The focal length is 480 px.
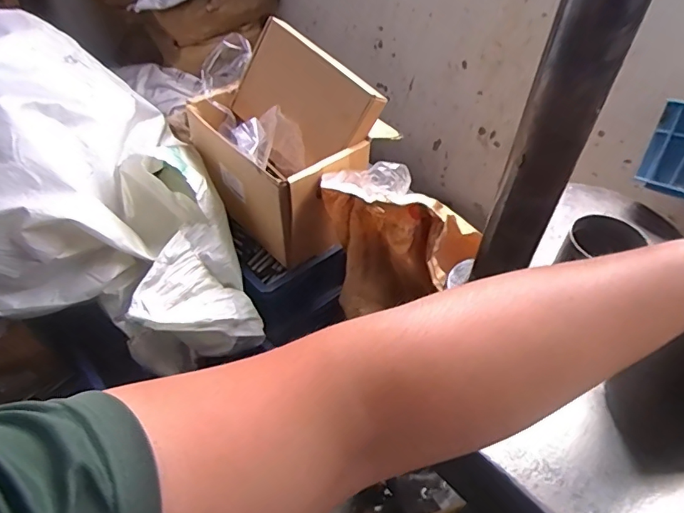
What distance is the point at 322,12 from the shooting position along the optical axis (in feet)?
4.543

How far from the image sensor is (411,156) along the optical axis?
141.1 centimetres

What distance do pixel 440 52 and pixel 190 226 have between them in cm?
76.4

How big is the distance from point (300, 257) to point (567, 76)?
1.833ft

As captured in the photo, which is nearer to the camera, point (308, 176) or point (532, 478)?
point (532, 478)

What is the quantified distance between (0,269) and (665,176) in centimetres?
94.6

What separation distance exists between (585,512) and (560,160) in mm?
343

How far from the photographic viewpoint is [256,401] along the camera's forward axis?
8.70 inches

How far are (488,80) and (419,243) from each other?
572mm

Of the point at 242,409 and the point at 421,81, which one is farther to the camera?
the point at 421,81

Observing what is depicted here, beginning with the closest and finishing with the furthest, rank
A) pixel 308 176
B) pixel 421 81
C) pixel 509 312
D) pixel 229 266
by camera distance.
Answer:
pixel 509 312 → pixel 308 176 → pixel 229 266 → pixel 421 81

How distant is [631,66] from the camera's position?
0.907 meters

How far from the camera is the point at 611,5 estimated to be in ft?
1.160

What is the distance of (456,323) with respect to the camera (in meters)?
0.247

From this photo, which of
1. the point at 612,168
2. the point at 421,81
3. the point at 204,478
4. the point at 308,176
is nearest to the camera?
the point at 204,478

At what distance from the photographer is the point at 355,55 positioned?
4.552 ft

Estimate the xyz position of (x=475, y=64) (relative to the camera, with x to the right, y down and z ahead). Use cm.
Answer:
(31.1, -45.0, 112.3)

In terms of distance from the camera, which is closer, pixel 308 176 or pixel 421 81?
pixel 308 176

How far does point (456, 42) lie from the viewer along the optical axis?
1.130 meters

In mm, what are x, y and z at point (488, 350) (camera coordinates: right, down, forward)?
(74, 47, 242)

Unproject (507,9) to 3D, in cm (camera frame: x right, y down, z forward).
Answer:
(34.9, -52.0, 101.3)

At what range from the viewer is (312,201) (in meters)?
0.771

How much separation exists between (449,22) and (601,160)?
464 mm
